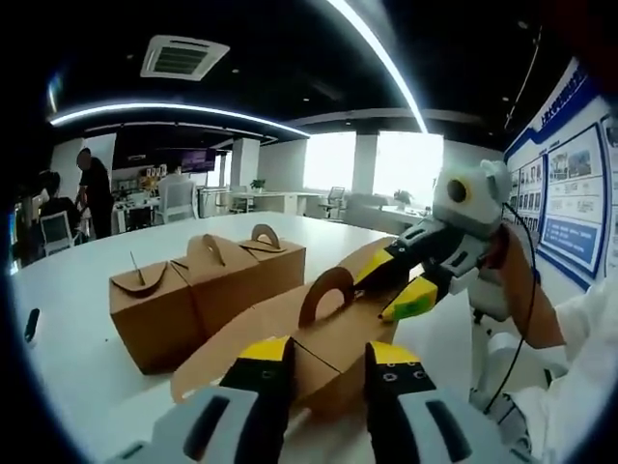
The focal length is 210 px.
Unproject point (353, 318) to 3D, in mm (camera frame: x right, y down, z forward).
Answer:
(23, 55, 152)

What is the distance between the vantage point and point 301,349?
12.1 centimetres

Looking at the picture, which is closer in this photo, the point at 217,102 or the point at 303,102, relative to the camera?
the point at 217,102

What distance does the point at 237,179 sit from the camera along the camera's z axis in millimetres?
5238

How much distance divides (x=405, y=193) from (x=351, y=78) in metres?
2.039

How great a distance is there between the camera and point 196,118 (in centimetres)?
312.0

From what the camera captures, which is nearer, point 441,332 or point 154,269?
point 154,269

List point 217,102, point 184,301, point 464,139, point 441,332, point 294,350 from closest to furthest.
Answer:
point 294,350, point 184,301, point 441,332, point 217,102, point 464,139

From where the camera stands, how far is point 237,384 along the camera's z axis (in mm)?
63

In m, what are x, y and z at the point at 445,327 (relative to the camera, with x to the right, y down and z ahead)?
(0.193, 0.125, 0.266)

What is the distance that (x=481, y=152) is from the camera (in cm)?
293.7

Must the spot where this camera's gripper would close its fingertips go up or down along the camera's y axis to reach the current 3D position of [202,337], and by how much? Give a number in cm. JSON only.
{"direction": "down", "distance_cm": 5.2}

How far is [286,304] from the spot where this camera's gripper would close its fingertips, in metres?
0.050

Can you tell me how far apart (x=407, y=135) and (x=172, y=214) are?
451.2cm

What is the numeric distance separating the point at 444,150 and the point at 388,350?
15.319ft

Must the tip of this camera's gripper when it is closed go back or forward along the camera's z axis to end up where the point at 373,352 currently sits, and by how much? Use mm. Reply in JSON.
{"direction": "back", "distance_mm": 25}

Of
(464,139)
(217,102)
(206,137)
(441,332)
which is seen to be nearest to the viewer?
(441,332)

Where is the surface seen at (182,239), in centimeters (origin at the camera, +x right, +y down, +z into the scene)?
(-48.4, -3.3, 57.5)

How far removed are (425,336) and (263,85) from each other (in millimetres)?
3704

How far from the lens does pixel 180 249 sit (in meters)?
0.477

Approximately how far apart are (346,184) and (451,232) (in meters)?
4.849

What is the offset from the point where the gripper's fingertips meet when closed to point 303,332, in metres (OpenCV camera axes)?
(-0.012, 0.009, 0.012)

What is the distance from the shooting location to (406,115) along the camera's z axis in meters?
3.125

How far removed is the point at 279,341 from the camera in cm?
10.5

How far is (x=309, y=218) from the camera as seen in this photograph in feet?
3.706

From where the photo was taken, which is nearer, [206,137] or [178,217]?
[178,217]

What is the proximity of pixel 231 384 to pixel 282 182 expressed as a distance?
6.041 meters
